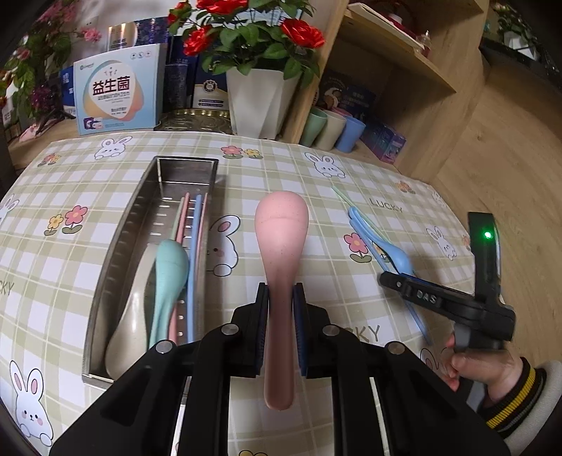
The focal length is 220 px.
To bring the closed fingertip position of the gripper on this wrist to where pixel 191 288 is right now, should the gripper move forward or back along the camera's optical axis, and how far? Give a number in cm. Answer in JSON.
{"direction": "forward", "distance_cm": 5.0}

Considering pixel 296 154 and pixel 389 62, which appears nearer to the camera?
pixel 296 154

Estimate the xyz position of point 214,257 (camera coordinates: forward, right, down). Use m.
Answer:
(0.225, -0.070, 0.026)

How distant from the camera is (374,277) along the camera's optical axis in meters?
0.263

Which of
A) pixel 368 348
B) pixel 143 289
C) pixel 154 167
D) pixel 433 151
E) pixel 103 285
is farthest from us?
pixel 433 151

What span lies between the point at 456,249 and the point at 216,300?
521 mm

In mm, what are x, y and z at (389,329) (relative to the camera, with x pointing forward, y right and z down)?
(214, 130, 114)

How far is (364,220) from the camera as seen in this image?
0.325 meters

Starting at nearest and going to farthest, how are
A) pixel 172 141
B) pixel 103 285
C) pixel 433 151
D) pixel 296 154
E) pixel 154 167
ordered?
1. pixel 103 285
2. pixel 154 167
3. pixel 172 141
4. pixel 296 154
5. pixel 433 151

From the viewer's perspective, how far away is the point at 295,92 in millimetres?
425

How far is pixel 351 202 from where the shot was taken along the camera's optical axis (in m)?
0.361

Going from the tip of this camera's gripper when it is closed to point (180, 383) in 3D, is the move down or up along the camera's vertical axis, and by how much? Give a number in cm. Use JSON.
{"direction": "down", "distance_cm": 1.7}

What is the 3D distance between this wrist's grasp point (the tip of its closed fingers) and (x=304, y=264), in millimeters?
122

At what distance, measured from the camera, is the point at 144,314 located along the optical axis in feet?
0.487

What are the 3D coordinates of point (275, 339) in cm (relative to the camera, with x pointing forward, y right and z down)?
(10.3, -0.2, 5.5)

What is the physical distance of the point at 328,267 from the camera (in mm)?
256

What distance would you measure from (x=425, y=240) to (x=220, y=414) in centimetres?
45.0

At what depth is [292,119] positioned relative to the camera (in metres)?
0.458

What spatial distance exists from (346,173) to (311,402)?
43.1 centimetres

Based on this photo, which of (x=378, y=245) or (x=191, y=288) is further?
(x=378, y=245)

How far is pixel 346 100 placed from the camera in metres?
0.641

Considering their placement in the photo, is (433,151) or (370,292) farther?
(433,151)

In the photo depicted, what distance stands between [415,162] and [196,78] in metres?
0.747

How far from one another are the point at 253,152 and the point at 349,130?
313mm

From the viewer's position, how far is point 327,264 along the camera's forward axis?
0.849 feet

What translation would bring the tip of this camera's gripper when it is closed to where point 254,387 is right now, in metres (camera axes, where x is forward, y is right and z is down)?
(0.016, -0.021, 0.094)

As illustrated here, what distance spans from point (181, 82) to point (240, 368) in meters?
0.693
